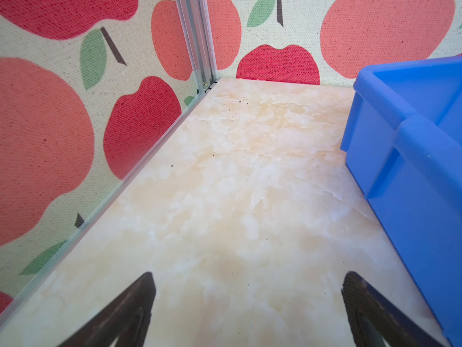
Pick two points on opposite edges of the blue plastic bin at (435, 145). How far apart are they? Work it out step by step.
True span ≈ 18.8 cm
Edge pixels: (436, 59), (436, 316)
Span in pixels = 316 − 59 = 257 px
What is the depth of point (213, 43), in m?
0.414
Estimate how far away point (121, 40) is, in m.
0.265
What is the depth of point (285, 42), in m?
0.375
